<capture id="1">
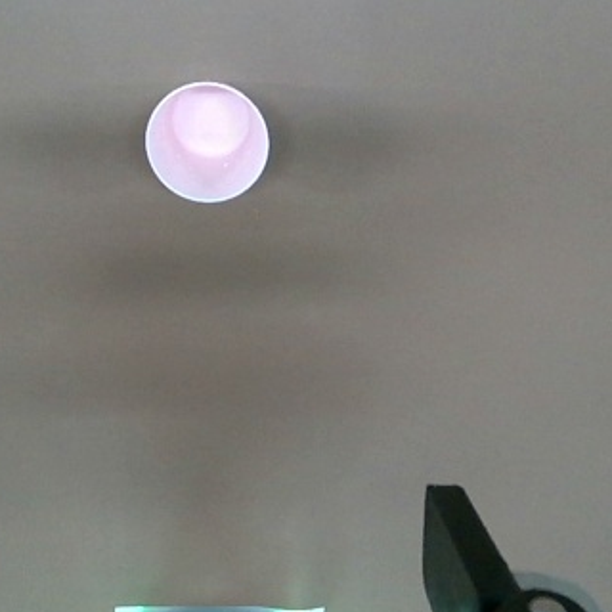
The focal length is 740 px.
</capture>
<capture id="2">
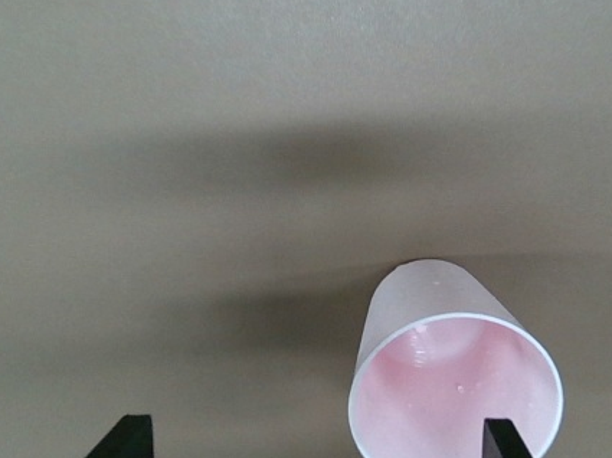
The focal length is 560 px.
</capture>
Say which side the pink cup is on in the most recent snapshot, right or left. right
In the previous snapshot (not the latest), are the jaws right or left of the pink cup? right
